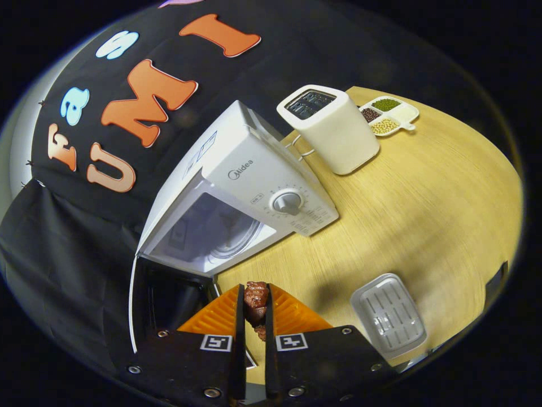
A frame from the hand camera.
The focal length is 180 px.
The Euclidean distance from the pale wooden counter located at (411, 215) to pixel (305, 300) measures 246 millimetres.
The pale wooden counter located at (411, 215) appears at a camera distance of 236 millimetres.
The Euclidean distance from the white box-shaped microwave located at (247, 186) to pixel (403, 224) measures 249 millimetres.
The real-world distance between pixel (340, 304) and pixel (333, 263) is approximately 83 millimetres.
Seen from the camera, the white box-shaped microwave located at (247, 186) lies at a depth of 219 millimetres.
